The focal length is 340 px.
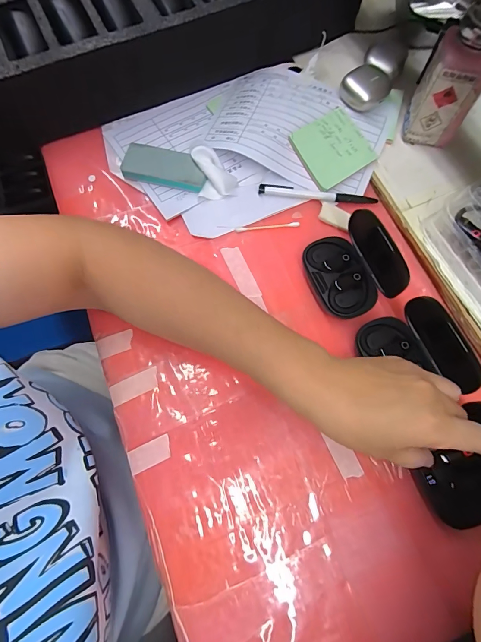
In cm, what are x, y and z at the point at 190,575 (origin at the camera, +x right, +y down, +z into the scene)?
(-3.9, 20.0, 28.4)

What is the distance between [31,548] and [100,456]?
0.141 meters

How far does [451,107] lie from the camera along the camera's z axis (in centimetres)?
33.3

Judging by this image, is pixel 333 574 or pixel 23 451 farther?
pixel 333 574

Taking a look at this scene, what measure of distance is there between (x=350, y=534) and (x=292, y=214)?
31.3 centimetres

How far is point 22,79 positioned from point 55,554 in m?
0.405

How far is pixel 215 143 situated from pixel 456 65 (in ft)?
0.821

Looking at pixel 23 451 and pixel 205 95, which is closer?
pixel 23 451

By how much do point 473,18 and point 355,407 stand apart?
1.146ft

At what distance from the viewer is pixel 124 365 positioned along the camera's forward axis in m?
0.328

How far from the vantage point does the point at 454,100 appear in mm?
325

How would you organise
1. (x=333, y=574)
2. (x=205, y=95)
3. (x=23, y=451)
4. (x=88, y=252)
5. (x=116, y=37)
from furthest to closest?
(x=205, y=95), (x=116, y=37), (x=333, y=574), (x=88, y=252), (x=23, y=451)

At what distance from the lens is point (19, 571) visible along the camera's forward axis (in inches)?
7.85

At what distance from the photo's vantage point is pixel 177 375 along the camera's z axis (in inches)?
12.92

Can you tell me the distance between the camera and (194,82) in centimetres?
40.9

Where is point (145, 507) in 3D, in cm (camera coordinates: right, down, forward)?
(-7.8, 15.3, 29.6)

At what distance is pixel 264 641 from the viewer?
275mm

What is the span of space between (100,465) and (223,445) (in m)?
0.130

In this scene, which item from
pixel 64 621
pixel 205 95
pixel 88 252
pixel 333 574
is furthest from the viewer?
pixel 205 95

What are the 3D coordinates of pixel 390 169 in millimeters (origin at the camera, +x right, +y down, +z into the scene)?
(176, -178, 383)

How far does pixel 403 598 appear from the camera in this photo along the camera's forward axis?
0.918 ft

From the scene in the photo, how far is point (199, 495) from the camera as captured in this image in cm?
29.9

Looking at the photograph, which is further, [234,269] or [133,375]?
[234,269]
